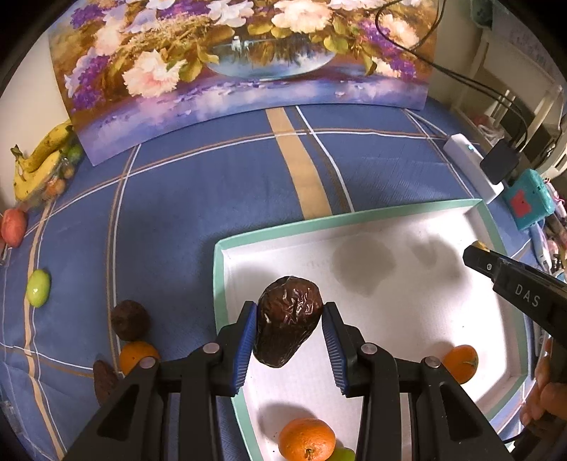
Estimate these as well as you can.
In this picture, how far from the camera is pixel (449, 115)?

31.3 cm

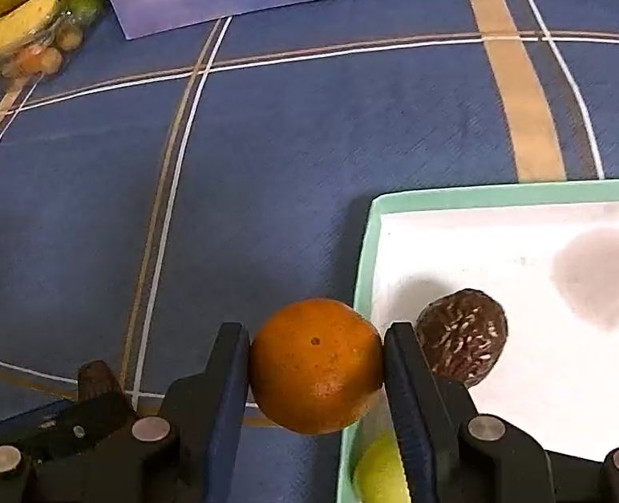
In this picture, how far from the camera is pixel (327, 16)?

33.4 cm

